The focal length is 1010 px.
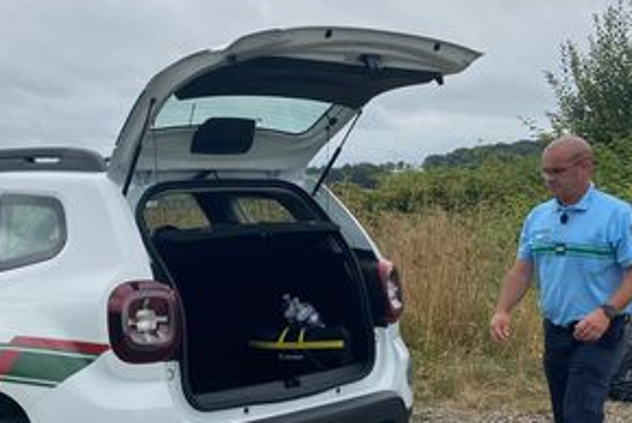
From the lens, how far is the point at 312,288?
15.7 ft

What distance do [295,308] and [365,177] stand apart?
30.1ft

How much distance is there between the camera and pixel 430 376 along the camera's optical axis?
800 cm

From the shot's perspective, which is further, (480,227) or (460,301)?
(480,227)

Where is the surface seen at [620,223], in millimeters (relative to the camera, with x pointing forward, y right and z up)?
(4643, 1354, -56)

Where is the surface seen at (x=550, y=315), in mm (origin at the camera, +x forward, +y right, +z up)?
(4821, 1092, -487)

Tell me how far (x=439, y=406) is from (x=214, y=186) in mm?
3563

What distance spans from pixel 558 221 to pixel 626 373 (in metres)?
3.18

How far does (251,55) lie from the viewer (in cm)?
387

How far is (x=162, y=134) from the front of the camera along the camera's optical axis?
169 inches

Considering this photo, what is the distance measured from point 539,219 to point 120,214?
2.10 meters

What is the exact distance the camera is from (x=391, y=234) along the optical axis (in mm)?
10660

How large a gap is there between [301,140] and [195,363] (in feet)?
3.92

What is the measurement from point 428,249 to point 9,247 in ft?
20.0

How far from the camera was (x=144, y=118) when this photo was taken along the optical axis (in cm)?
395

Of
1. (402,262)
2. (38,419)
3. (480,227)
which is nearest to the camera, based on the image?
(38,419)

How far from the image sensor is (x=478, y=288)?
9273 mm

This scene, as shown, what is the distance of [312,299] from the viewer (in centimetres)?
479

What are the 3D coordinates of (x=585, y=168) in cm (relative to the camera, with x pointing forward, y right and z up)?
(469, 121, 19)

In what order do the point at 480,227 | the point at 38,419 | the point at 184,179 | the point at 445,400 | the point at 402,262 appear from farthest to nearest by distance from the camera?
the point at 480,227 > the point at 402,262 > the point at 445,400 > the point at 184,179 > the point at 38,419

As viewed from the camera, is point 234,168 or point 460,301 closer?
point 234,168

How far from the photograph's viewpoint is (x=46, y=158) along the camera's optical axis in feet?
14.3

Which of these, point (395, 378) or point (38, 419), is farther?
point (395, 378)
